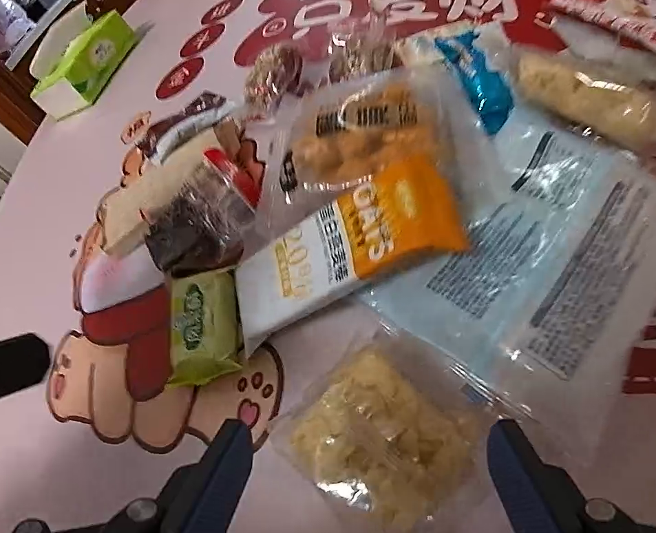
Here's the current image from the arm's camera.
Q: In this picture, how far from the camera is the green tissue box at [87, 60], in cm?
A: 40.9 centimeters
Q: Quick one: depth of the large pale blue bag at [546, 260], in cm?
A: 15.6 centimeters
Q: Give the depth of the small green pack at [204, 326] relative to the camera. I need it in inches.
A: 8.4 inches
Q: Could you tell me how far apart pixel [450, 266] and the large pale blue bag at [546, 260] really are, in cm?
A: 4.1 centimeters
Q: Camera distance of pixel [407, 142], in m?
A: 0.193 meters
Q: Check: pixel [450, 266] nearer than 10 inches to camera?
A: Yes
